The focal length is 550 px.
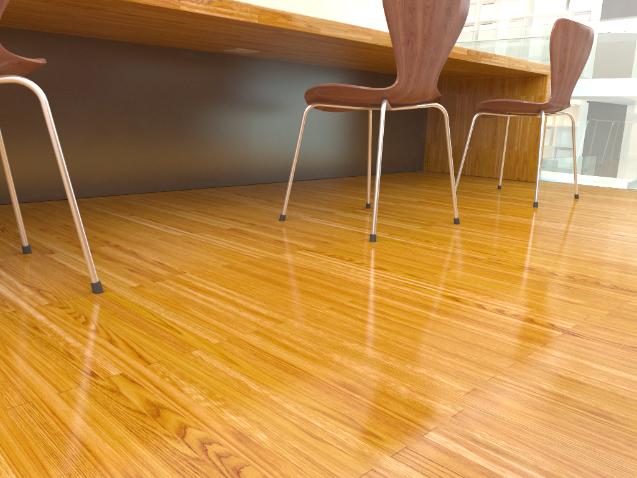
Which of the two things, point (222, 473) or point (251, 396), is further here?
point (251, 396)

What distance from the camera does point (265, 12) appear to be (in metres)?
1.54

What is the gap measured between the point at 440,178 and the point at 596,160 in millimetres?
797

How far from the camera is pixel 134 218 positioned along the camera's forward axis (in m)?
1.66

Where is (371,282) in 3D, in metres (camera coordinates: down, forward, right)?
(0.08, 1.08, 0.10)

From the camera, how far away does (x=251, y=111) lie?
245 cm

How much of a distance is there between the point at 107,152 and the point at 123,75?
285 mm

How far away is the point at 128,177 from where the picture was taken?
210 cm

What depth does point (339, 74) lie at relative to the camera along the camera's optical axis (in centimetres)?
280

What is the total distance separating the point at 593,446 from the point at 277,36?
153cm

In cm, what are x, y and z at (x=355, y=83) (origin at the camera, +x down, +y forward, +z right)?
(-82, 290, 19)

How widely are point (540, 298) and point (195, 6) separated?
1064 millimetres

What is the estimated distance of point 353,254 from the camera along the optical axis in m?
1.29

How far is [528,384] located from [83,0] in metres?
1.24

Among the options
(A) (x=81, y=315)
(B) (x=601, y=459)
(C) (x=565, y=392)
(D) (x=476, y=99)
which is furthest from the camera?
(D) (x=476, y=99)

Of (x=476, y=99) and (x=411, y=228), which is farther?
(x=476, y=99)

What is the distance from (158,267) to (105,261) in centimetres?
13

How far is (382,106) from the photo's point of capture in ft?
4.69

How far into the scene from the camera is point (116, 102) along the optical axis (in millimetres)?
2018

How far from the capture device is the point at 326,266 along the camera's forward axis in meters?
1.19

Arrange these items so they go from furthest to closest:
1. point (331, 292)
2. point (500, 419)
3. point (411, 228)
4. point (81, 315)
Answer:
point (411, 228)
point (331, 292)
point (81, 315)
point (500, 419)

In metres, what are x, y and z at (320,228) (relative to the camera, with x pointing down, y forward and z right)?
(-0.03, 1.59, 0.00)

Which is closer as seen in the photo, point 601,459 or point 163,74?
point 601,459
